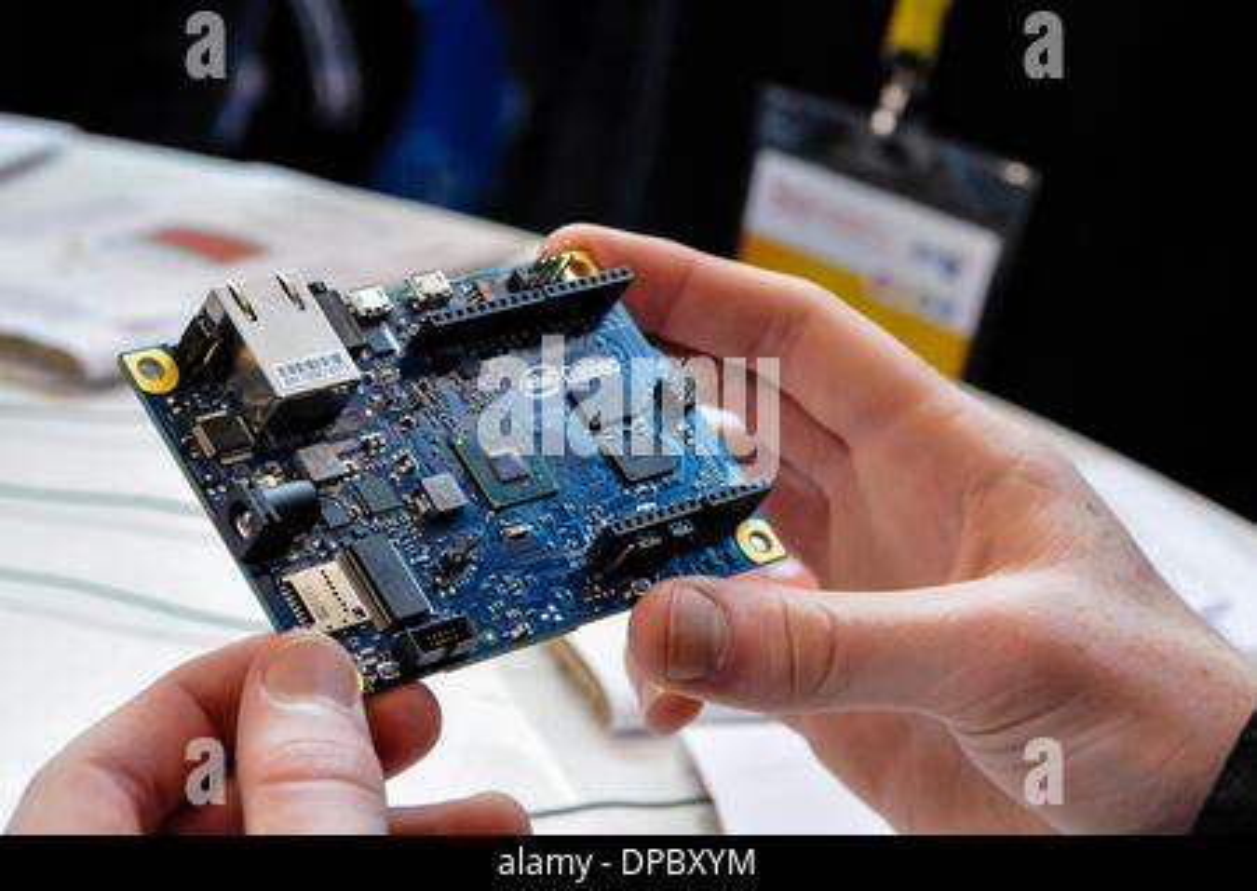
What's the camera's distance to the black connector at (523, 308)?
15.4 inches
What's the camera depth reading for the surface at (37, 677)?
17.0 inches
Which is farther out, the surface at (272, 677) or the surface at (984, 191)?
the surface at (984, 191)
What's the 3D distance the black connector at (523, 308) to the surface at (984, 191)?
9.3 inches
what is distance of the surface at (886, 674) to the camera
14.3 inches
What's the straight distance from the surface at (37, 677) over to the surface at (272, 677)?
4.4 inches
